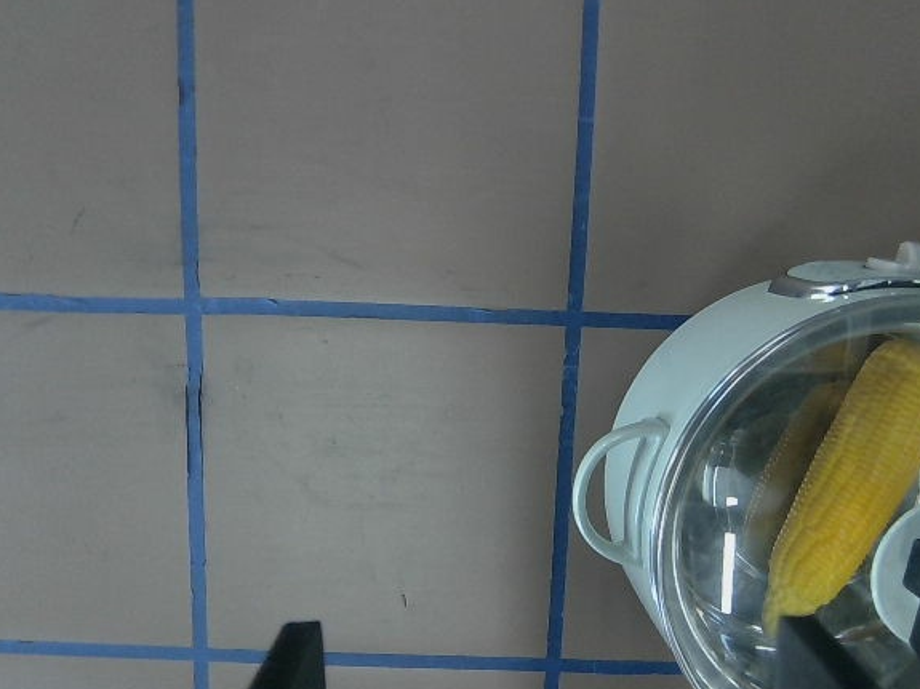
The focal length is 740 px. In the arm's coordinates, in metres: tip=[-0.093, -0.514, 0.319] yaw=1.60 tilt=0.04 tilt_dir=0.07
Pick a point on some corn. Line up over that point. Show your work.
Corn: pixel (866, 464)
Spot straight below the gripper: (504, 386)
Error right in the picture ≈ 0.189 m
Error up in the picture ≈ -0.029 m
Picture right, in the arm's axes = (cos(yaw), sin(yaw)) = (cos(1.60), sin(1.60)) = (-0.029, 1.000)
Picture up, in the arm's axes = (-sin(yaw), cos(yaw)) = (-1.000, -0.029)
Move = error right · picture right + error up · picture up = 0.189 · (-0.029, 1.000) + (-0.029) · (-1.000, -0.029) = (0.024, 0.190) m
New position = tip + move = (-0.093, -0.514) + (0.024, 0.190) = (-0.069, -0.324) m
Distance to move = √(0.024² + 0.190²) = 0.192 m
Lined up to begin with (within 0.02 m)? 0.192 ≥ 0.02, so no
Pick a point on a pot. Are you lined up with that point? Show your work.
Pot: pixel (610, 494)
Spot straight below the gripper: (504, 386)
Error right in the picture ≈ 0.058 m
Error up in the picture ≈ -0.051 m
Picture right, in the arm's axes = (cos(yaw), sin(yaw)) = (cos(1.60), sin(1.60)) = (-0.029, 1.000)
Picture up, in the arm's axes = (-sin(yaw), cos(yaw)) = (-1.000, -0.029)
Move = error right · picture right + error up · picture up = 0.058 · (-0.029, 1.000) + (-0.051) · (-1.000, -0.029) = (0.049, 0.059) m
New position = tip + move = (-0.093, -0.514) + (0.049, 0.059) = (-0.044, -0.455) m
Distance to move = √(0.049² + 0.059²) = 0.077 m
Lined up (within 0.02 m)? 0.077 ≥ 0.02, so no
